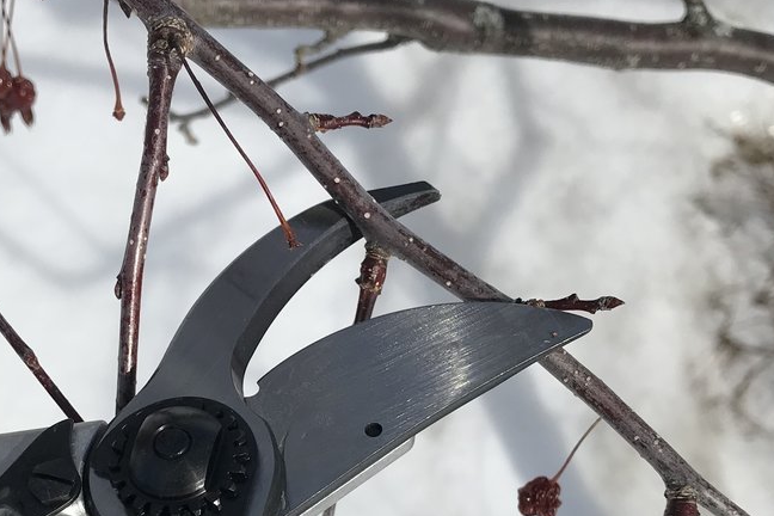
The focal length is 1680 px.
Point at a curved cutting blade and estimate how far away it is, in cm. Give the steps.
Position in the image: (391, 391)
Edge pixels: (283, 450), (579, 317)
Span in the image = √((579 − 283)² + (450 − 317)²) = 325 px
True span ≈ 5.6 cm
Distance from the camera = focal length × true span / span in the image = 1680 × 5.6 / 325 = 28.9 cm
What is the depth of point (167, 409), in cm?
29.3
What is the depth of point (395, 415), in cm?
28.9
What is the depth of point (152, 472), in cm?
28.6
